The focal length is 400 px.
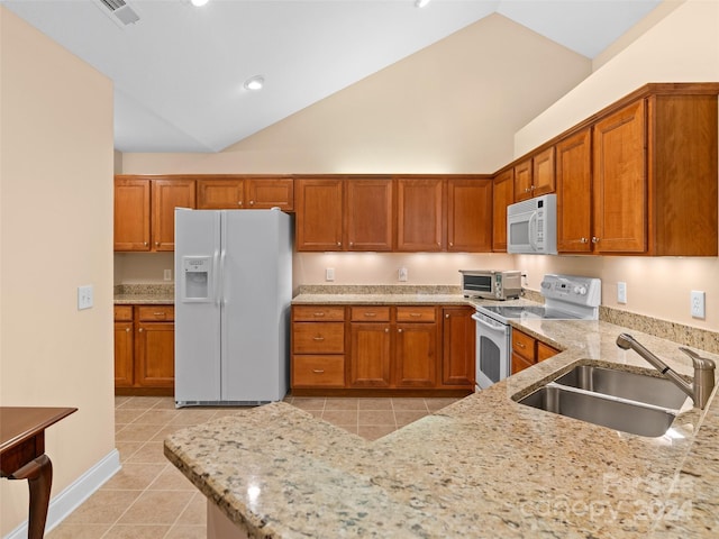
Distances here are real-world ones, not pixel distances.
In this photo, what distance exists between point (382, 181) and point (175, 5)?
2.31 meters

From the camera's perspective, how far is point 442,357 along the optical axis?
3.79 metres

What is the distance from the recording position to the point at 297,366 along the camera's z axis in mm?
3746

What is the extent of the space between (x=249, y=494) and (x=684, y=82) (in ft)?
8.61

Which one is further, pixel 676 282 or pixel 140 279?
pixel 140 279

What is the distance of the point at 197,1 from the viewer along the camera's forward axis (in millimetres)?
2189

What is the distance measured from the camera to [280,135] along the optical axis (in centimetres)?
437

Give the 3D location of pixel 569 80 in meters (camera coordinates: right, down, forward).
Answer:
(2.23, -2.01, 4.22)

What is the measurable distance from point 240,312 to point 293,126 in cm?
214

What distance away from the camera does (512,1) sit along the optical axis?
12.9 feet

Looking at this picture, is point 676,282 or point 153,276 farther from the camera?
point 153,276

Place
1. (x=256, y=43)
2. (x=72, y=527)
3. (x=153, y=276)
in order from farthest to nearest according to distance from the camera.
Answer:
(x=153, y=276)
(x=256, y=43)
(x=72, y=527)

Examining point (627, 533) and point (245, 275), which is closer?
point (627, 533)

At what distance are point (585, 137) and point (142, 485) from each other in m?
3.40

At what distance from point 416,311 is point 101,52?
2997 mm

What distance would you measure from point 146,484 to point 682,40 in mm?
3937

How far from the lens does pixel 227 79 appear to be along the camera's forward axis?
120 inches

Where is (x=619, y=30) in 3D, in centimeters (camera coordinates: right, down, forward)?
(229, -210, 351)

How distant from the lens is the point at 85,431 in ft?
7.33

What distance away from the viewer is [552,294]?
3.20m

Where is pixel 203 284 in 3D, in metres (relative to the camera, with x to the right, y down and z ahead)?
(-1.40, 0.14, 3.58)

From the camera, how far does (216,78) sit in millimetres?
2945

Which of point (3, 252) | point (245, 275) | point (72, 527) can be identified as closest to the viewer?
point (3, 252)
